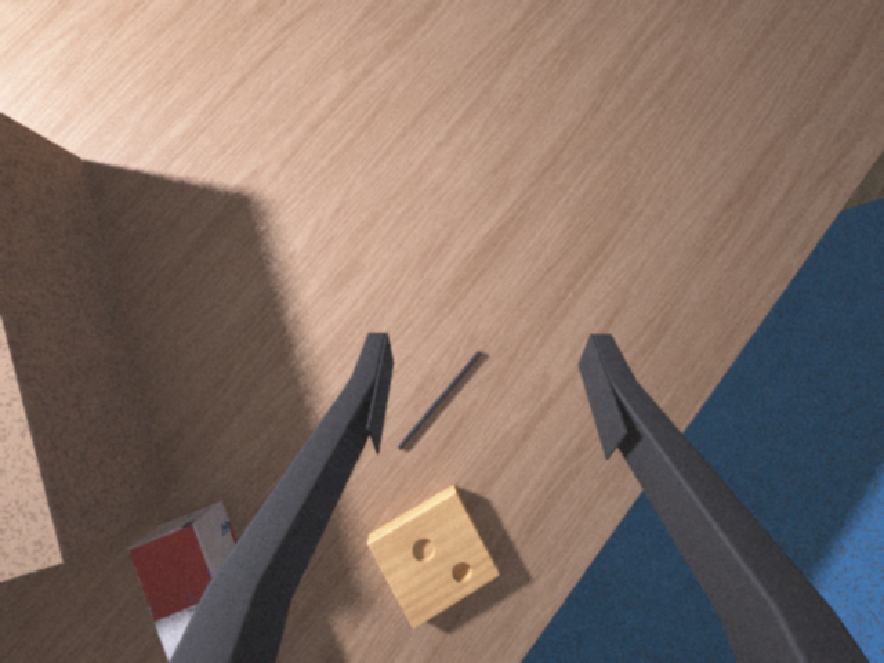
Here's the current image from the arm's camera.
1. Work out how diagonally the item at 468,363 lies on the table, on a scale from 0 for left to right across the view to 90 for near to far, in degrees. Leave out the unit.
49
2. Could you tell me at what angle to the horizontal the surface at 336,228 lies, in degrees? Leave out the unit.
0
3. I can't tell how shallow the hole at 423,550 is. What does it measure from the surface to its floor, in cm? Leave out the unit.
0.4
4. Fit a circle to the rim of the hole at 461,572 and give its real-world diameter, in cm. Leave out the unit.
1.2
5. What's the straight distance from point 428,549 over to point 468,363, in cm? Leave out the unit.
11.5
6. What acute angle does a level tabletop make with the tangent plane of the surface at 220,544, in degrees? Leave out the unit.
90
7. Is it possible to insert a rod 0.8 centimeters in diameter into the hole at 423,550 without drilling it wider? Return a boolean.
True
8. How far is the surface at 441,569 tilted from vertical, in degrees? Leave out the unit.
90
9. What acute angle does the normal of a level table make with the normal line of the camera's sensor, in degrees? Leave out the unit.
6
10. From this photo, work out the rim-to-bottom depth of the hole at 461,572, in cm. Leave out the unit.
0.5
